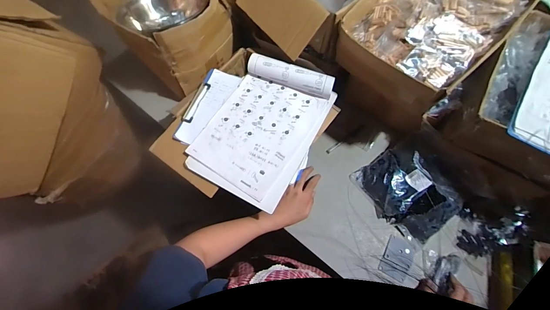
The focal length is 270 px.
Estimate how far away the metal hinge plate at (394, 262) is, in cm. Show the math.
Endpoints: (406, 239), (390, 277)
Real size ≈ 9.8 cm
Size in pixels = √((406 − 390)² + (277 − 239)²) = 41 px
Depth = focal length × real size / size in pixels = 270 × 9.8 / 41 = 64.5 cm
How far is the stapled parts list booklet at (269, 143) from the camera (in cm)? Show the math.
Endpoints: (297, 66), (226, 190)
Real size ≈ 32.7 cm
Size in pixels = √((297 − 226)² + (190 − 66)²) = 143 px
Depth = focal length × real size / size in pixels = 270 × 32.7 / 143 = 61.7 cm
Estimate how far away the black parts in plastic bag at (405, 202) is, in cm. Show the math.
Endpoints: (373, 159), (440, 229)
Real size ≈ 24.0 cm
Size in pixels = √((440 − 373)² + (229 − 159)²) = 97 px
Depth = focal length × real size / size in pixels = 270 × 24.0 / 97 = 66.8 cm
